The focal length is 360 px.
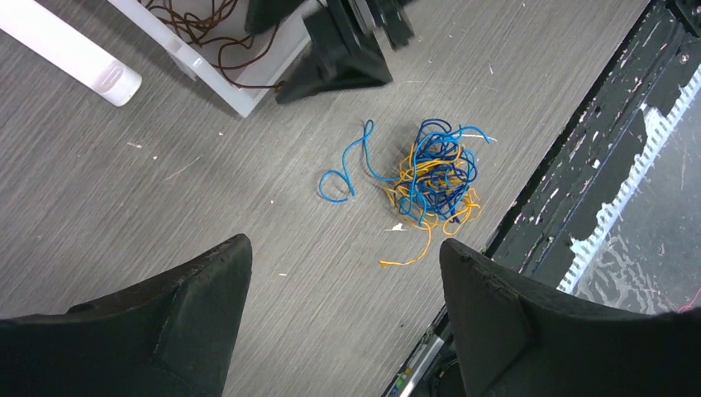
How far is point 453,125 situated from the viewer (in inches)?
14.46

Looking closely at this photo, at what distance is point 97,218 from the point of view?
0.942ft

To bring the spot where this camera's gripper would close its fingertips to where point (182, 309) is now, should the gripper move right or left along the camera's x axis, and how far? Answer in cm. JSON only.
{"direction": "left", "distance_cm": 3.9}

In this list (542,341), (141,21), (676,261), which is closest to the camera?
(542,341)

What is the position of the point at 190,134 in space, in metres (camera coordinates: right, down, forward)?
(-0.134, -0.056, 0.299)

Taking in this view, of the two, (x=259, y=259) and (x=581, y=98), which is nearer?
(x=259, y=259)

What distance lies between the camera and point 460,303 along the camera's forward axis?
12.0 cm

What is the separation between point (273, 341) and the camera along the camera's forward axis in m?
0.341

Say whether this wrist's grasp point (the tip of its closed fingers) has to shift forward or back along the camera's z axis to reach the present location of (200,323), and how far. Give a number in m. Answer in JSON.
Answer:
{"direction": "back", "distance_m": 0.052}

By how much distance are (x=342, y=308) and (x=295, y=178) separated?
138mm

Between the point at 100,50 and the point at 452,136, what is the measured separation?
306mm

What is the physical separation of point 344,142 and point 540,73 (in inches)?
9.32

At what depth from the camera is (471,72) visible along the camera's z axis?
1.201 feet

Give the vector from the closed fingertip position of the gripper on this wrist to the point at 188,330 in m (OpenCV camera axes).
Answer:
(-0.039, 0.016, -0.058)

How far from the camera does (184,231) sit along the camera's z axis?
307 millimetres

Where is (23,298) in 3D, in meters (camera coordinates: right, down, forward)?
(-0.258, 0.078, 0.280)

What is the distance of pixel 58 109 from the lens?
27.1cm

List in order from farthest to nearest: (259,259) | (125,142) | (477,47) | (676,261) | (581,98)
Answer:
(676,261) → (581,98) → (477,47) → (259,259) → (125,142)

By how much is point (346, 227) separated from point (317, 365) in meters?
0.143

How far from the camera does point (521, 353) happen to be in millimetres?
78

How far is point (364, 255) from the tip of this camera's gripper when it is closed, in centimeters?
21.2

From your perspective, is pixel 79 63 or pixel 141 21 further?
pixel 79 63

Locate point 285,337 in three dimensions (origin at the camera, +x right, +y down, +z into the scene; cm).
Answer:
(-6.2, 13.2, 34.4)

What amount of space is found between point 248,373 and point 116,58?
0.296 m

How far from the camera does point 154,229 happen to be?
0.300 meters

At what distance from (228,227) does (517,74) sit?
0.335 m

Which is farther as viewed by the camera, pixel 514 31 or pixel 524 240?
pixel 524 240
